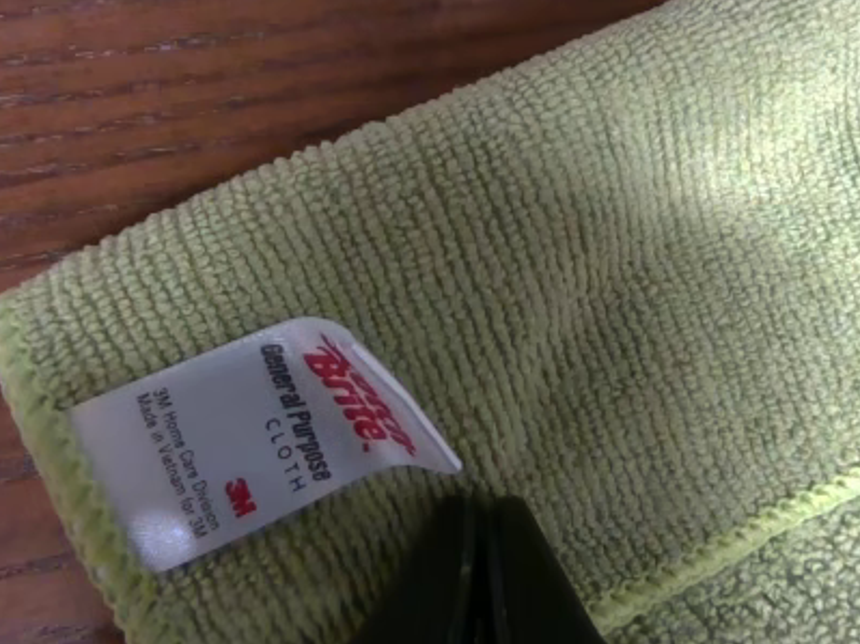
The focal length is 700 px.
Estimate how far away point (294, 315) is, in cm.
9.2
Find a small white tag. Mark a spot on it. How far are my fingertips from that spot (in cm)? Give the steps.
Where the fingertips would meet: pixel (470, 531), depth ≈ 9.5 cm
Small white tag: pixel (264, 423), depth ≈ 8.8 cm
Forward = object depth − fingertip depth = 8.8 − 9.5 = -0.7 cm
Right of the fingertips ≈ -2.6 cm
Down from the fingertips ≈ -1.6 cm
Distance = √(forward² + right² + down²) = √((-0.7)² + (-2.6)² + (-1.6)²) = 3.1 cm
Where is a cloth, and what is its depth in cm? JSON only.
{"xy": [738, 261], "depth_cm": 10.2}
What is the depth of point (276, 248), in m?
0.093
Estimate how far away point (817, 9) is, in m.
0.106
